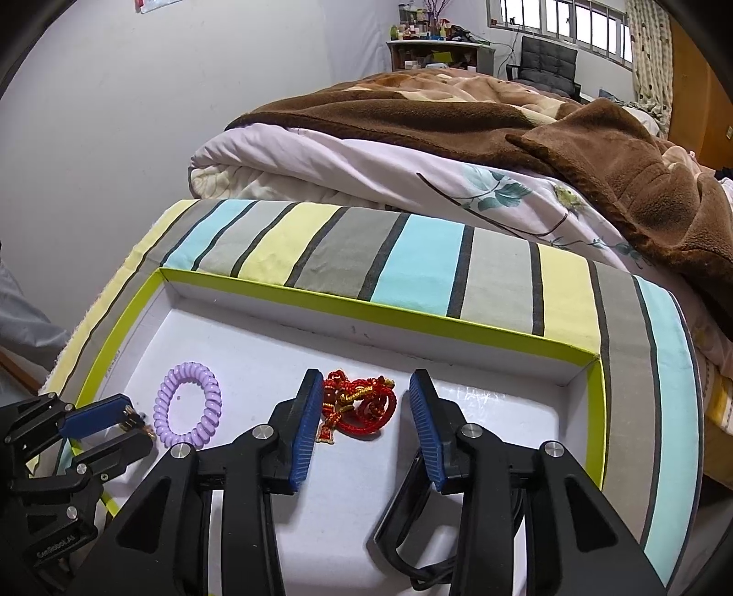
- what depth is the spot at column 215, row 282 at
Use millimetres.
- Somewhere near 155 mm.
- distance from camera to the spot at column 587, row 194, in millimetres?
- Looks like 261 mm.
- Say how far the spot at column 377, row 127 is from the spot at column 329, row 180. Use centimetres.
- Straight line: 17.3 cm.
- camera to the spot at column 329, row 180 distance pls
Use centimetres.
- About 39.7 cm.
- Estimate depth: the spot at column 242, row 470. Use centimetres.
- Looks like 5.8 cm.
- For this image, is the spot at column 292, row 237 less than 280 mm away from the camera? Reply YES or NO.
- YES
